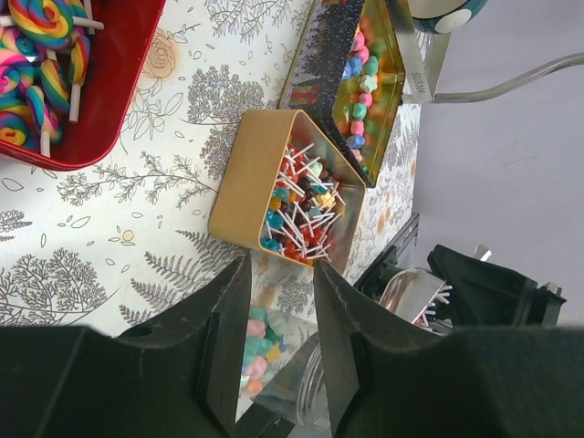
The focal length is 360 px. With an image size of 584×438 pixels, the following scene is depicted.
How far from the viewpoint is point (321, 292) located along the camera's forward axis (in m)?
0.112

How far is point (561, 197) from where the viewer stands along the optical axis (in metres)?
0.729

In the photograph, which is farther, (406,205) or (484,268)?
(406,205)

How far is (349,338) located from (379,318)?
0.060ft

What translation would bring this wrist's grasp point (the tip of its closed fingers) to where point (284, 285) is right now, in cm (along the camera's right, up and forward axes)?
(0.1, -5.3, 25.6)

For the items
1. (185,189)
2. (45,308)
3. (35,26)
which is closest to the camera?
(35,26)

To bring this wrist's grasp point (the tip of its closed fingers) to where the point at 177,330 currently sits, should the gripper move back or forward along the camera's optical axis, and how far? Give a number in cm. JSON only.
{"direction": "back", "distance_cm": 7.6}

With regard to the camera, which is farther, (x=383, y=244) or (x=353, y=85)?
(x=383, y=244)

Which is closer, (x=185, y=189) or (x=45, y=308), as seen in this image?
(x=45, y=308)

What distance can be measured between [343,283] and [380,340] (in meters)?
0.043

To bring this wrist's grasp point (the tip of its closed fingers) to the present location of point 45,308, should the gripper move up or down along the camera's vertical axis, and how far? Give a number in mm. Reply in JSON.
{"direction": "down", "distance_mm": 29}

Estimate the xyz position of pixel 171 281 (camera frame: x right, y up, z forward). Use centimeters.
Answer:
(-8.4, -4.3, 26.3)

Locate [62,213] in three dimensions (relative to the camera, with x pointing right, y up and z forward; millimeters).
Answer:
(-119, 5, 190)

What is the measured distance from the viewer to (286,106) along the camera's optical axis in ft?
1.078

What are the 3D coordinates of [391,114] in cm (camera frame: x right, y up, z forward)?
(14.1, 14.2, 47.0)

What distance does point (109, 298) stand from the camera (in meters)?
0.223

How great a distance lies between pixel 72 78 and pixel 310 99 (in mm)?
202

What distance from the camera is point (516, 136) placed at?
2.419 ft

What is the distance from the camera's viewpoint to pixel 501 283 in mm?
313

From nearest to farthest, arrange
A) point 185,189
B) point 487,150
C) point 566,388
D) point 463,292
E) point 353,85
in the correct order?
point 566,388 < point 185,189 < point 463,292 < point 353,85 < point 487,150

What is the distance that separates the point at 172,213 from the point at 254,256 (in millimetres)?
113

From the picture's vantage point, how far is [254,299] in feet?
1.177

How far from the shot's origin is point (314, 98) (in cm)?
31.6

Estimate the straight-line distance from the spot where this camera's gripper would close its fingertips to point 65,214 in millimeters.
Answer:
126

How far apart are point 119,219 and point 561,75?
816 mm

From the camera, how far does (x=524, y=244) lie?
80.0 centimetres

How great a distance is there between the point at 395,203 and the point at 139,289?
601mm
